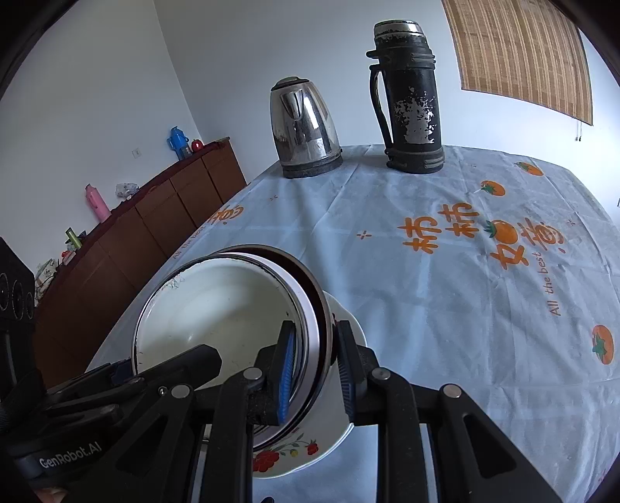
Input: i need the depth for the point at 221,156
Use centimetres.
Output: About 206.1cm from the camera.
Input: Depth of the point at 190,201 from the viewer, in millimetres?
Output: Depth: 1884mm.
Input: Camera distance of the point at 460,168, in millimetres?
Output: 413mm, roughly.
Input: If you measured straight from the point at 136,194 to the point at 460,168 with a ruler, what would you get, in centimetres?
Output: Straight line: 218.8cm.
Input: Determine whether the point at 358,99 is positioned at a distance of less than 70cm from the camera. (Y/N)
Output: N
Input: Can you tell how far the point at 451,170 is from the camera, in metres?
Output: Roughly 0.414m.
